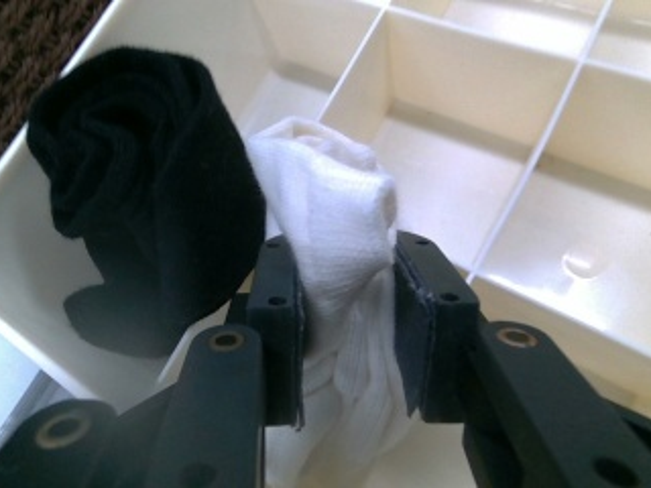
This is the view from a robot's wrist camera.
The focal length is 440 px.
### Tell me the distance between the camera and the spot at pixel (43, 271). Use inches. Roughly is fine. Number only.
5

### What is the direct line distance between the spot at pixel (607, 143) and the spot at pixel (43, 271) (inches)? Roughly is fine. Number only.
7

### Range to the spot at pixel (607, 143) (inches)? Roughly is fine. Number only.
5

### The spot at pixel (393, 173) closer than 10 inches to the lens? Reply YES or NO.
YES

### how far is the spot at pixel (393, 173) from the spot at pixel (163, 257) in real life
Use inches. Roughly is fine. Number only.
4

